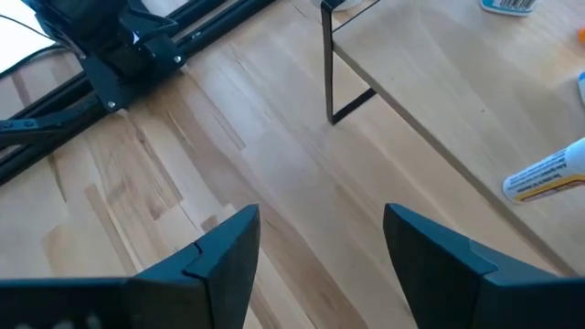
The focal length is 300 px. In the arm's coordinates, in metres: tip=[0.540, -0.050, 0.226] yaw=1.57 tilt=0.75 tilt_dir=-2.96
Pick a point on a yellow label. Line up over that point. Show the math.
Yellow label: pixel (546, 189)
Going straight down, the gripper lands at: (343, 259)
Error right in the picture ≈ 0.112 m
Error up in the picture ≈ 0.023 m
Picture right, in the arm's axes = (cos(yaw), sin(yaw)) = (cos(1.57), sin(1.57)) = (0.001, 1.000)
Picture up, in the arm's axes = (-sin(yaw), cos(yaw)) = (-1.000, 0.001)
Move = error right × picture right + error up × picture up = 0.112 × (0.001, 1.000) + 0.023 × (-1.000, 0.001) = (-0.023, 0.112) m
New position = tip + move = (0.540, -0.050) + (-0.023, 0.112) = (0.517, 0.062) m
Distance to move = √((-0.023)² + 0.112²) = 0.114 m
Lined up already (within 0.02 m)? 0.114 ≥ 0.02, so no
